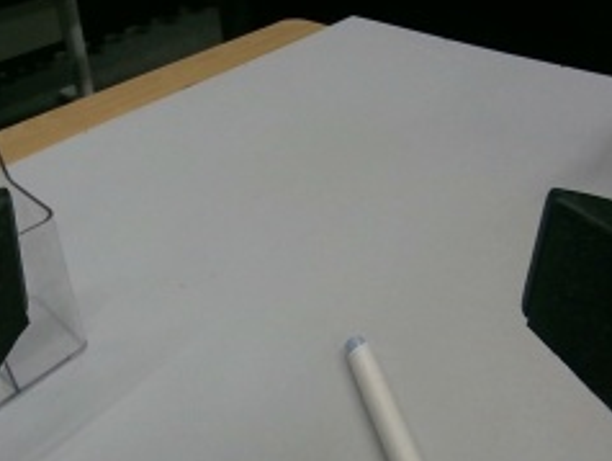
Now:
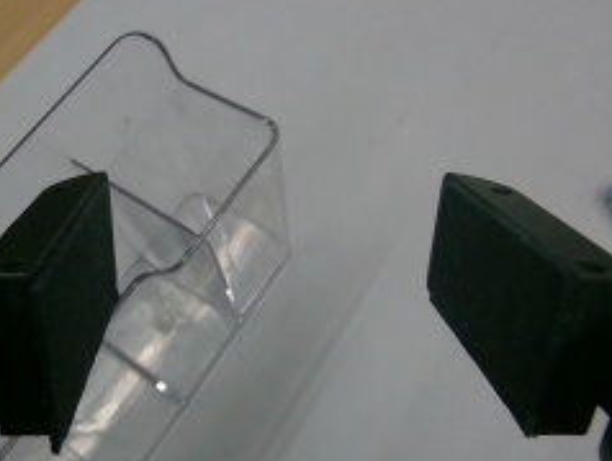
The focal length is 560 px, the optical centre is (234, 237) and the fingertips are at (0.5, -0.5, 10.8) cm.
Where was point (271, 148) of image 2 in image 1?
[44, 222]
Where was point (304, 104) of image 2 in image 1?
[142, 254]
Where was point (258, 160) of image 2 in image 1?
[32, 226]
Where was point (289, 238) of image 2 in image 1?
[85, 338]
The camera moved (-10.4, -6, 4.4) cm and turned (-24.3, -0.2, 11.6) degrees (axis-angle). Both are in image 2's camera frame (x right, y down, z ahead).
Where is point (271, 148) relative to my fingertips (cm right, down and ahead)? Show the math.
In image 1: (44, 222)
Lens distortion: small
Without the rotation = (44, 222) rotated by (24.3, 0.2, -11.6) degrees = (4, 13)
Parallax in x = 4 - 271 = -267 px
Pixels from centre = 4 - 234 = -230 px
Depth = (focal length × move right - pixels from centre × move ahead) / parallax = (560 × (-10.4) - (-230) × 4.4) / (-267) = (-5824 - (-1012)) / (-267) = -4812 / (-267) = 18.0 cm
Right of the camera = (x - centre x) × depth / focal length = (271 - 234) × 18.0 / 560 = 1.2 cm
Down from the camera = (y - centre y) × depth / focal length = (148 - 237) × 18.0 / 560 = -2.9 cm
From the fingertips = (right, down, depth) - fingertips = (1.2, -2.9, 18.0) - (0.5, -0.5, 10.8) = (0.7, -2.4, 7.2) cm
Between the fingers? no
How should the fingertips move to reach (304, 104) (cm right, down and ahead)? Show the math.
In image 1: (142, 254)
Lens distortion: small
Without the rotation = (142, 254) rotated by (24.3, 0.2, -11.6) degrees = (117, 27)
Parallax in x = 117 - 304 = -187 px
Pixels from centre = 117 - 234 = -117 px
Depth = (focal length × move right - pixels from centre × move ahead) / parallax = (560 × (-10.4) - (-117) × 4.4) / (-187) = (-5824 - (-514.8)) / (-187) = -5309.2 / (-187) = 28.4 cm
Right of the camera = (x - centre x) × depth / focal length = (304 - 234) × 28.4 / 560 = 3.5 cm
Down from the camera = (y - centre y) × depth / focal length = (104 - 237) × 28.4 / 560 = -6.7 cm
From the fingertips = (right, down, depth) - fingertips = (3.5, -6.7, 28.4) - (0.5, -0.5, 10.8) = (3.0, -6.2, 17.6) cm
Between the fingers? no
